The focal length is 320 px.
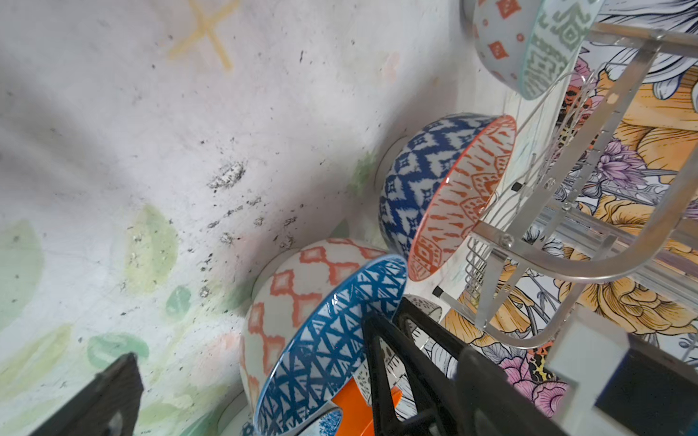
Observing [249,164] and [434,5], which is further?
[434,5]

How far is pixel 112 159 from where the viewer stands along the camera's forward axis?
3.92 inches

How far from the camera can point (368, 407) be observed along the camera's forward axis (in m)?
0.409

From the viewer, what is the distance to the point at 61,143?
0.282 feet

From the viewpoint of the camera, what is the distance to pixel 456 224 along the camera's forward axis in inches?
11.00

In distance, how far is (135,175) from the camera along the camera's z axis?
108 millimetres

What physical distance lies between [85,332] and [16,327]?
0.025m

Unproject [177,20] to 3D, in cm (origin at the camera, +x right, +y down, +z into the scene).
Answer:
(-5.6, -6.0, 9.4)

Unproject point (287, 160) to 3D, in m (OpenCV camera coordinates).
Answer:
(-0.033, -0.029, 0.164)

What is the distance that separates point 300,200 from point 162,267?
0.269 ft

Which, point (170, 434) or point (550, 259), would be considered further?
point (550, 259)

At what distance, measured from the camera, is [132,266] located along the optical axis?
0.415 feet

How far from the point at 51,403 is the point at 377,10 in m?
0.229

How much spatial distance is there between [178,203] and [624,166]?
29.75 inches

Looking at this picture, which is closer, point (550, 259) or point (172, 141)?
point (172, 141)

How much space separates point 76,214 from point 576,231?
38.15 inches

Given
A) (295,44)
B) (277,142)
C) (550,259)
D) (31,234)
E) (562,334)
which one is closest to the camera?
(31,234)

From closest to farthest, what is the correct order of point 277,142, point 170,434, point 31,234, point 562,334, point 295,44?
point 31,234
point 295,44
point 277,142
point 562,334
point 170,434

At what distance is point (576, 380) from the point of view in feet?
0.579

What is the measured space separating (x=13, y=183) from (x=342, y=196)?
0.169 meters

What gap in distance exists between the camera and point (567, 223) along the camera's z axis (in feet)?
2.808

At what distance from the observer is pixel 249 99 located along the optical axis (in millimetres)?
129

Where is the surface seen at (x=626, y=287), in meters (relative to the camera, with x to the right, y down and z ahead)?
(0.586, 0.133, 0.814)
